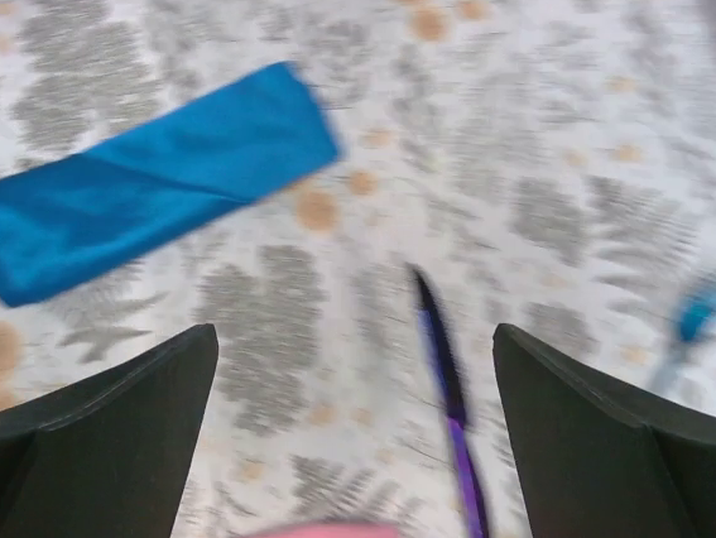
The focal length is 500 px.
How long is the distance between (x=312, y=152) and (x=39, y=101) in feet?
0.666

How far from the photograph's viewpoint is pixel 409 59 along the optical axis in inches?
15.15

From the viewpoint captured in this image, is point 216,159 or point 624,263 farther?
point 624,263

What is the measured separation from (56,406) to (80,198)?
29.0cm

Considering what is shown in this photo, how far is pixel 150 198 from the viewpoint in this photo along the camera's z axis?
0.335 m

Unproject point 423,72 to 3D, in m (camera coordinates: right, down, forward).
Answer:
(0.051, -0.152, 0.384)

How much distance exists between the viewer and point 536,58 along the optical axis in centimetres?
39.3

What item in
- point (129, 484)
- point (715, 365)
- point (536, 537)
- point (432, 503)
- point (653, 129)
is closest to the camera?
point (129, 484)

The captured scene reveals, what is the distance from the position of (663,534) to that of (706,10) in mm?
495

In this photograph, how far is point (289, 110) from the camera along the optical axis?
1.179 feet

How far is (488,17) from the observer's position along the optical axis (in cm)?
39.6

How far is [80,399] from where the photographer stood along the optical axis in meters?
0.087

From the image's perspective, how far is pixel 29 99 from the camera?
35.9cm

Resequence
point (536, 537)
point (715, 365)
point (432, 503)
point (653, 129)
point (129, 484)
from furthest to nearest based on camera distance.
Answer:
point (653, 129), point (715, 365), point (432, 503), point (536, 537), point (129, 484)

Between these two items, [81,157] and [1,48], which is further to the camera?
[1,48]

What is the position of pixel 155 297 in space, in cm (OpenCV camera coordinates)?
(-13.9, 2.0, 34.1)

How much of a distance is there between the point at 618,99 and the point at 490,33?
0.374 feet

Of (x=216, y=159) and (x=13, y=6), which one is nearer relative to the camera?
(x=216, y=159)

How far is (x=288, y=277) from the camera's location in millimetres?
350

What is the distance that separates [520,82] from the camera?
1.274ft

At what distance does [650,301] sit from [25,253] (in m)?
0.437

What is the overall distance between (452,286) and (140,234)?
8.58 inches

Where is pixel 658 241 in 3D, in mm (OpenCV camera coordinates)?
(228, -21, 373)
